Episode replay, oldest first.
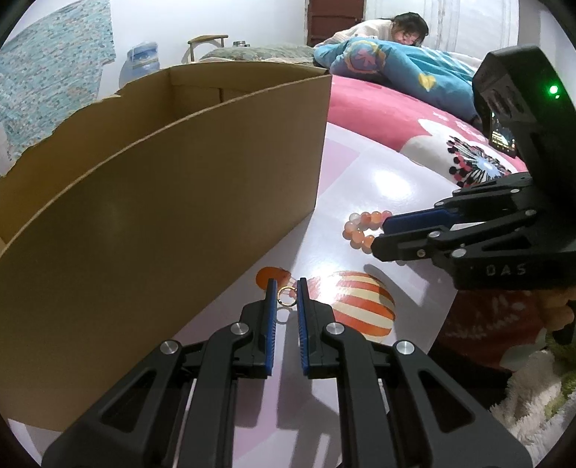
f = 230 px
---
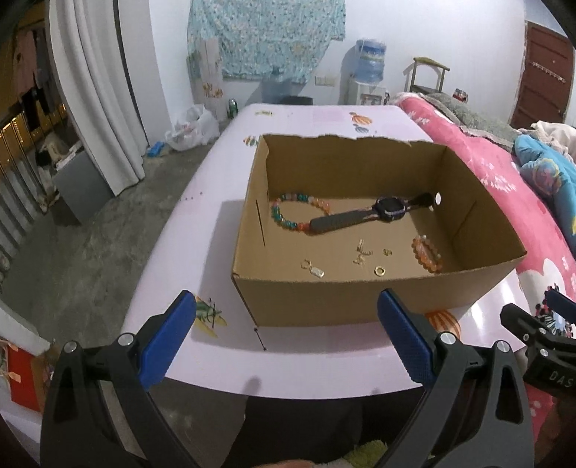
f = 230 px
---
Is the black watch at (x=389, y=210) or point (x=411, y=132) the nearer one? Closer: the black watch at (x=389, y=210)
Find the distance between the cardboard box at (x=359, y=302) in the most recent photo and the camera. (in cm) It's 18.2 cm away.
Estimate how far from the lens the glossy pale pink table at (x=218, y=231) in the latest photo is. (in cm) 32.6 cm or so.
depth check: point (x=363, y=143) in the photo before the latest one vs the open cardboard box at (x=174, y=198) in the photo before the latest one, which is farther I think point (x=363, y=143) in the photo before the latest one.
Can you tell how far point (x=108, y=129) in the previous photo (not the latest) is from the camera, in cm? About 17.4 cm from the camera.
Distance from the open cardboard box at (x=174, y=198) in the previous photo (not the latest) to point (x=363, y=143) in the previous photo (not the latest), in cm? 22.9 cm
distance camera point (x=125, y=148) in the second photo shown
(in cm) I'd say 106.0 cm.
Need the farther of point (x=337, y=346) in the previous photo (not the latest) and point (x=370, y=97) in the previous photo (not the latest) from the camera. Point (x=370, y=97) in the previous photo (not the latest), I'd say.
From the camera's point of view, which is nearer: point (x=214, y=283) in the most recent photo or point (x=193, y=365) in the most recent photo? Point (x=193, y=365) in the most recent photo is nearer the lens.
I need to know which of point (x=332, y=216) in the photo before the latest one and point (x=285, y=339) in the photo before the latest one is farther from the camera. Point (x=332, y=216) in the photo before the latest one is further.
